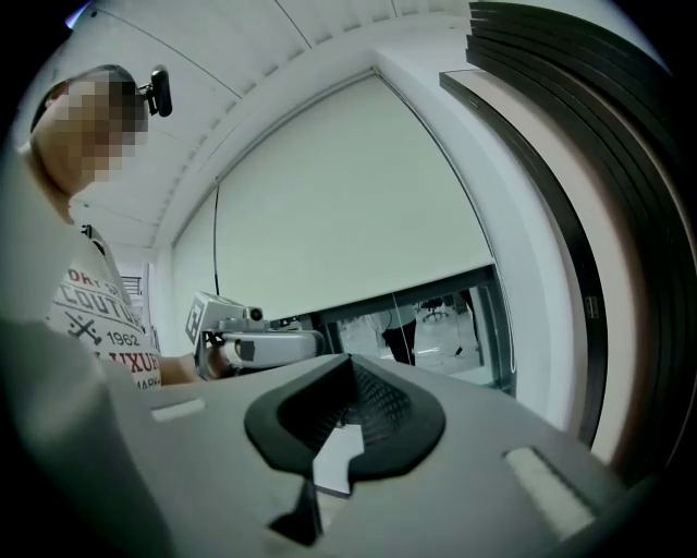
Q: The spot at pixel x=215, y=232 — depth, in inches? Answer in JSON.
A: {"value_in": 46.5}
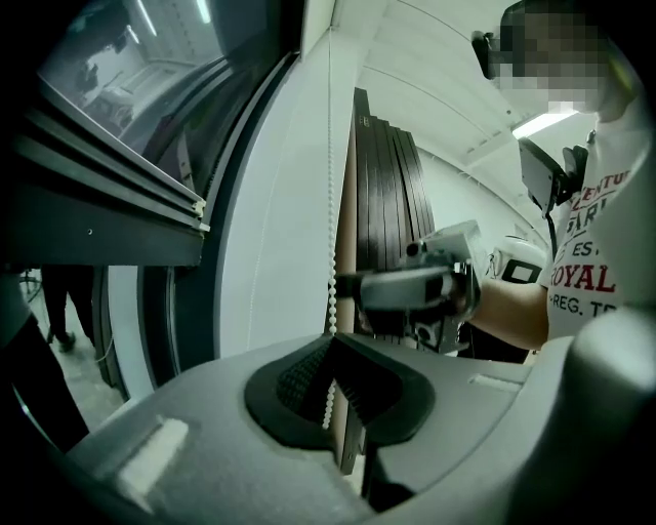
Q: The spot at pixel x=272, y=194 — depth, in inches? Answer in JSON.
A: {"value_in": 12.9}
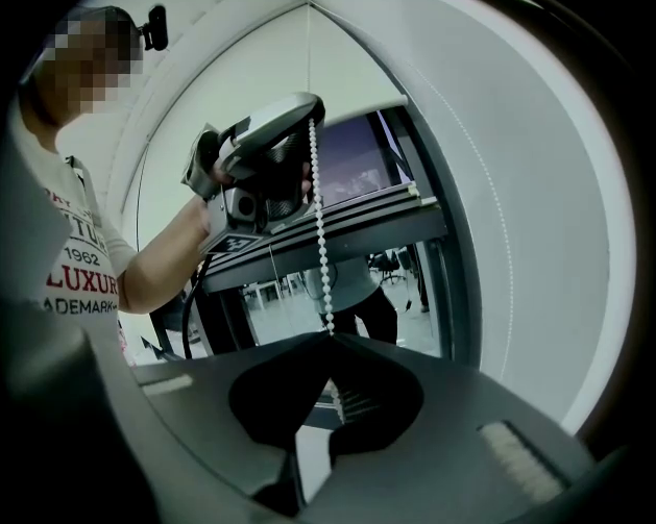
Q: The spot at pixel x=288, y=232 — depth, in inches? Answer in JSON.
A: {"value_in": 15.7}
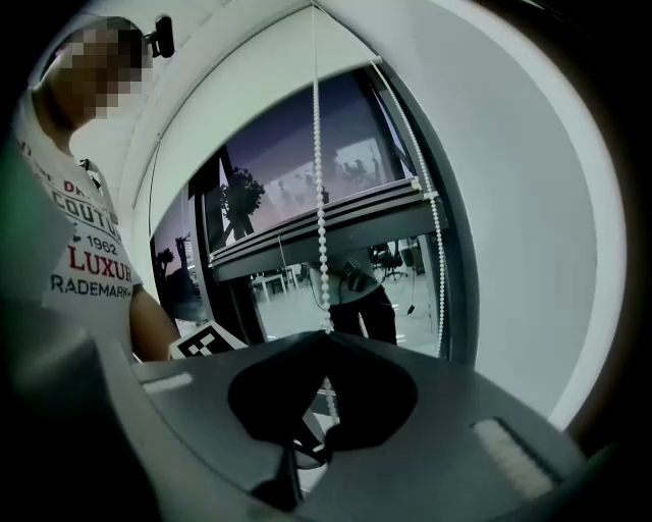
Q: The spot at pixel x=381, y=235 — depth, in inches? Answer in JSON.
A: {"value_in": 13.8}
